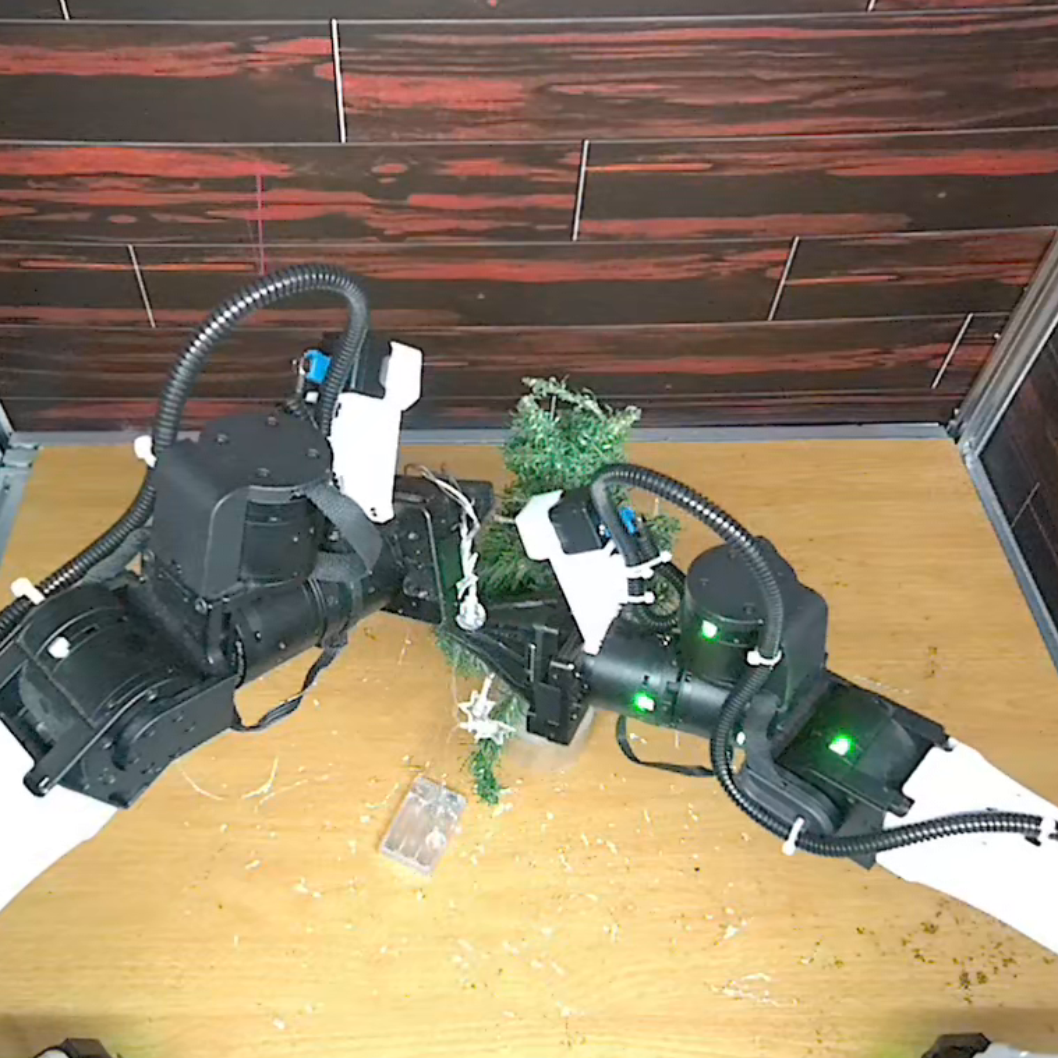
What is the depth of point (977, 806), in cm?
50.0
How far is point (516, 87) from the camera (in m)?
0.909
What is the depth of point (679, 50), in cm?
88.5
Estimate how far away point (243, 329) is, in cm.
109.5
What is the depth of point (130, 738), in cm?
40.6
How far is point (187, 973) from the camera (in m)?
0.840
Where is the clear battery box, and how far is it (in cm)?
(424, 823), 91.2 cm
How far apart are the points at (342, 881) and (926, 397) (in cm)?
87.8
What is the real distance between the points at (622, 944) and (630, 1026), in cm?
6.4
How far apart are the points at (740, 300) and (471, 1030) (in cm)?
76.5
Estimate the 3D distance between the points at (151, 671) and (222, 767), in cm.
57.0
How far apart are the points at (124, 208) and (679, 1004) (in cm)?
87.1
